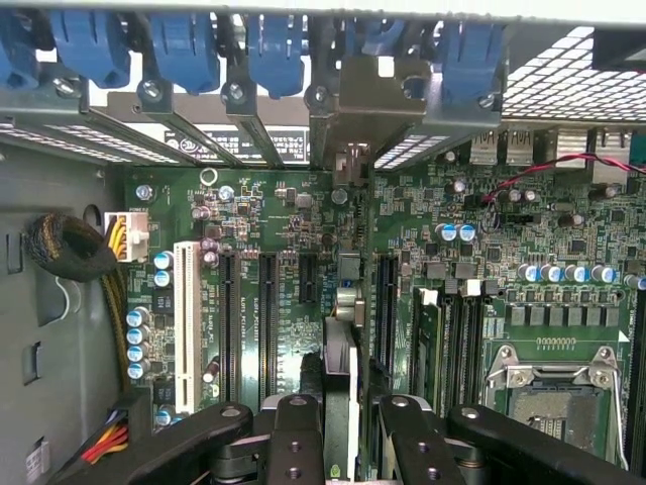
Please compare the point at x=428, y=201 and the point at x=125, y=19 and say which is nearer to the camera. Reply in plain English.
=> That's the point at x=125, y=19.
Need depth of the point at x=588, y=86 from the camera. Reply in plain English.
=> About 12.5 centimetres.
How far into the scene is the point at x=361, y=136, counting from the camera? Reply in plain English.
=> Its depth is about 12.1 centimetres.
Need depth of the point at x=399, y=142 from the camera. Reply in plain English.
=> I'd estimate 12.3 centimetres.
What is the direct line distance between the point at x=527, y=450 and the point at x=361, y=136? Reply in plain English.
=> I get 9.1 centimetres.
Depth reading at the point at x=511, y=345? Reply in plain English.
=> Estimated at 21.4 centimetres.
